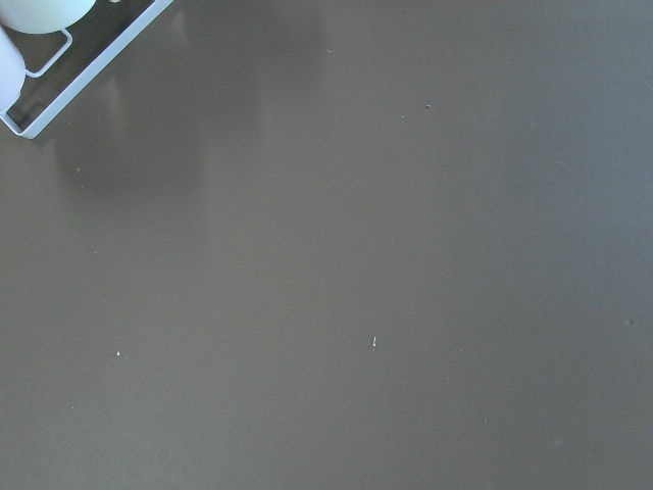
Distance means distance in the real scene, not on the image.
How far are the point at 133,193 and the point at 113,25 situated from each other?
0.134m

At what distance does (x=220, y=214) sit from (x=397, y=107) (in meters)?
0.164

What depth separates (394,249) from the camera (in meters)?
0.378

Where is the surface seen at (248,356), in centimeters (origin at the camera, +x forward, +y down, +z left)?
(38.2, 8.8, 6.3)

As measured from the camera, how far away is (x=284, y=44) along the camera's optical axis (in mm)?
378

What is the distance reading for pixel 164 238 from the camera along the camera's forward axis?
38.2 centimetres

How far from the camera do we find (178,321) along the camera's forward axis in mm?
383

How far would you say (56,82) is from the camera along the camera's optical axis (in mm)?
379

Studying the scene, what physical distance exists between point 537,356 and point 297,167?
0.796 ft

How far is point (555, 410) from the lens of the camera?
377mm

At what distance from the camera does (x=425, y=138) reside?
0.376 metres

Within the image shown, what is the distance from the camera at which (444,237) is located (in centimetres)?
37.7

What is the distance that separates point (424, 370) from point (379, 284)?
0.254ft

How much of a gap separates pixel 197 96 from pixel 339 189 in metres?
0.136

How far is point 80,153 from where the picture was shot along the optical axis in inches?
15.06

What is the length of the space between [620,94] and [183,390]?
420mm

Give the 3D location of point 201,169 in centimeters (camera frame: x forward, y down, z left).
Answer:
(38.1, -6.2, 10.1)

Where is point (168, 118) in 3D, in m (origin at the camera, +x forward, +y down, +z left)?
(0.381, -0.103, 0.127)
